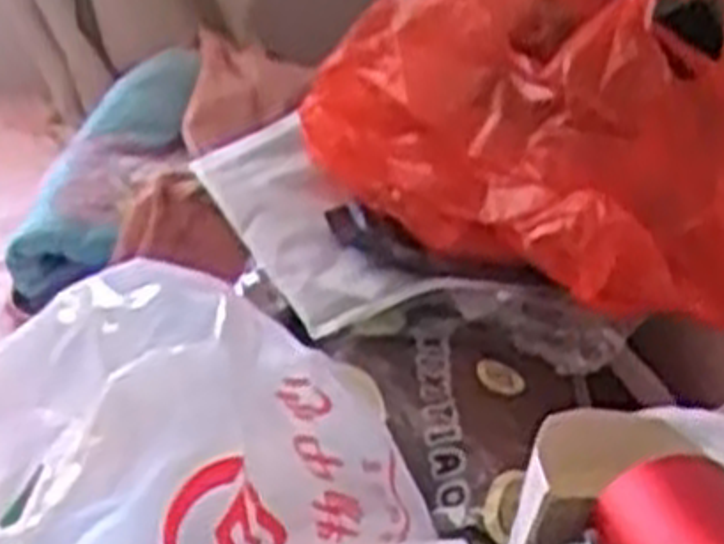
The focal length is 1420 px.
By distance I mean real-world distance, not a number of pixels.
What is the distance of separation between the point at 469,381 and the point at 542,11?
0.344 metres

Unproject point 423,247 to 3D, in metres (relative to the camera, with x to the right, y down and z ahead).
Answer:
(0.050, -0.020, 1.152)

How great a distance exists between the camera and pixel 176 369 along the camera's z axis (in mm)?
772

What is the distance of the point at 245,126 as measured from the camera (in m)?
1.421

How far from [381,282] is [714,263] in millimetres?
256

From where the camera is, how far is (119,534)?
0.759 meters

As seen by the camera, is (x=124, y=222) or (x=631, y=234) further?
(x=124, y=222)

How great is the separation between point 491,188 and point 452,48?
141 millimetres

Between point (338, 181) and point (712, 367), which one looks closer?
point (712, 367)

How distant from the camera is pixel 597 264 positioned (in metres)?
1.092

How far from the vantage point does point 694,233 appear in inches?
42.68

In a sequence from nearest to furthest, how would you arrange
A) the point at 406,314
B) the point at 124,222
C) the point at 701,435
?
the point at 701,435
the point at 406,314
the point at 124,222

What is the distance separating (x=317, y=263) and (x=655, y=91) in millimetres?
296

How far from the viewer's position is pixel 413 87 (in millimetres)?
1196

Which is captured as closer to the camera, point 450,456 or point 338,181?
point 450,456

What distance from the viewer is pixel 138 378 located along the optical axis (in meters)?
0.764

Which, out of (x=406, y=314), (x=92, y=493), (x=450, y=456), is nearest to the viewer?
(x=92, y=493)

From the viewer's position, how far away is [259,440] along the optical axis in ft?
2.734

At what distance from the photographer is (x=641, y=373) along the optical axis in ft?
3.625

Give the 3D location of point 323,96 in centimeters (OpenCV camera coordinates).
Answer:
(-3.4, -15.4, 125.9)

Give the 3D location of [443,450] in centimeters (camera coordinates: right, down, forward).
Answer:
(5.7, 12.6, 99.9)

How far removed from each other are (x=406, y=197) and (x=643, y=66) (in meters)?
0.213

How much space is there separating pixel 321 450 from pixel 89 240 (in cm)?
44.5
